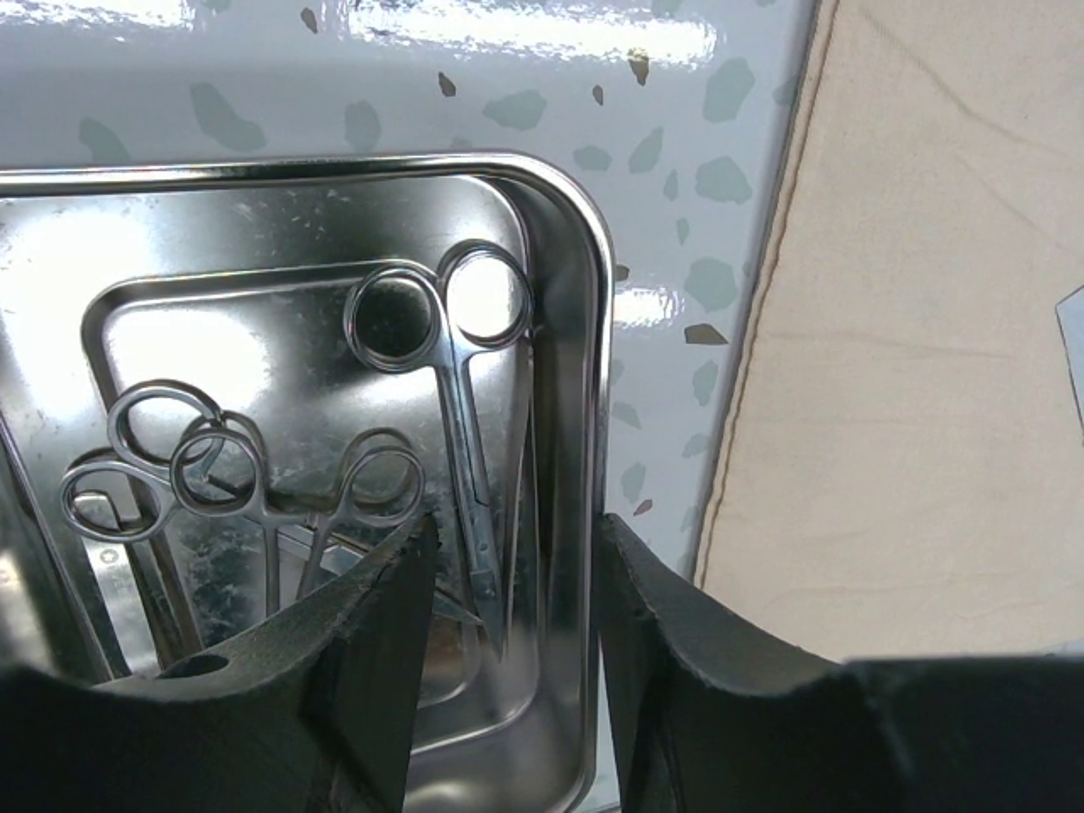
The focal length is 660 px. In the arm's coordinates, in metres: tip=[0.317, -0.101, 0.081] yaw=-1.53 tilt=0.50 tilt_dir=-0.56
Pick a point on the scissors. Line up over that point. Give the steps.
Scissors: pixel (446, 348)
Where the gripper would land: (461, 405)
Error right in the picture ≈ -0.004 m
Error up in the picture ≈ 0.019 m
Picture right, in the arm's axes = (cos(yaw), sin(yaw)) = (cos(-1.53), sin(-1.53)) = (0.041, -0.999)
Picture up, in the arm's axes = (-sin(yaw), cos(yaw)) = (0.999, 0.041)
Move = error right × picture right + error up × picture up = -0.004 × (0.041, -0.999) + 0.019 × (0.999, 0.041) = (0.019, 0.005) m
Goal = tip + move = (0.317, -0.101) + (0.019, 0.005) = (0.336, -0.096) m
Distance to move = √(0.019² + 0.005²) = 0.01965 m
Already lined up (within 0.02 m)? 0.01965 < 0.02, so yes
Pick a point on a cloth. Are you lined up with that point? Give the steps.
Cloth: pixel (898, 503)
Where the gripper would land: (461, 405)
Error right in the picture ≈ 0.195 m
Error up in the picture ≈ -0.075 m
Picture right, in the arm's axes = (cos(yaw), sin(yaw)) = (cos(-1.53), sin(-1.53)) = (0.041, -0.999)
Picture up, in the arm's axes = (-sin(yaw), cos(yaw)) = (0.999, 0.041)
Move = error right × picture right + error up × picture up = 0.195 × (0.041, -0.999) + (-0.075) × (0.999, 0.041) = (-0.067, -0.198) m
Goal = tip + move = (0.317, -0.101) + (-0.067, -0.198) = (0.250, -0.299) m
Distance to move = √((-0.067)² + (-0.198)²) = 0.209 m
Lined up (within 0.02 m)? 0.209 ≥ 0.02, so no
